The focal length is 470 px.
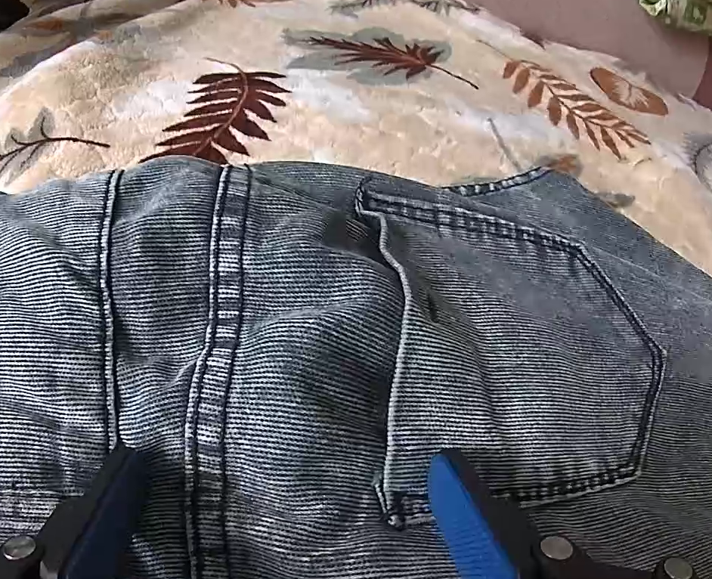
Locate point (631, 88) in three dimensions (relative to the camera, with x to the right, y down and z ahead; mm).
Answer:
(348, -251, 463)

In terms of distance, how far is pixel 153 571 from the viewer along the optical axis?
0.08m

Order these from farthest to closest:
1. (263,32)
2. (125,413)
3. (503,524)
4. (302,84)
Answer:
(263,32) → (302,84) → (125,413) → (503,524)

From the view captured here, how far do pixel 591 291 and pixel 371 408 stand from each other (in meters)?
0.12

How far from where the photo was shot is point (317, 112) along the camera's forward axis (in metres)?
0.26

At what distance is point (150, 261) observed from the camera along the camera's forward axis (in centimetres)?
11.9

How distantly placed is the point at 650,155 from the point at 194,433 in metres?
0.37

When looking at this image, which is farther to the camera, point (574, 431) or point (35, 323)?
point (574, 431)

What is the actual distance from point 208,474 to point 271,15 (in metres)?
0.41

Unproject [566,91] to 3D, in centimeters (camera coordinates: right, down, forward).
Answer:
(19.4, -18.0, 36.2)

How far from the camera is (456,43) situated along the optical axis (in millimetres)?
389

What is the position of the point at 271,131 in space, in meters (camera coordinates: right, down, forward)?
(-0.044, -0.088, 0.243)

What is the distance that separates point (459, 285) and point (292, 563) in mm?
100

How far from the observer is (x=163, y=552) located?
0.284ft

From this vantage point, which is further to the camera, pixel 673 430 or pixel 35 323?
pixel 673 430

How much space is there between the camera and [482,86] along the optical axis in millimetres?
339

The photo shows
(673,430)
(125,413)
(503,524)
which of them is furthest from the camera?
(673,430)

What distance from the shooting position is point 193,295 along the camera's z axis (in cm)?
11.8

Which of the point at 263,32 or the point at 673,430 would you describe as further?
the point at 263,32

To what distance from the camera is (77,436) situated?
9.6cm

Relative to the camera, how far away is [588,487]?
0.417 feet

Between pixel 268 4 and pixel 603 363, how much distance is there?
435 mm
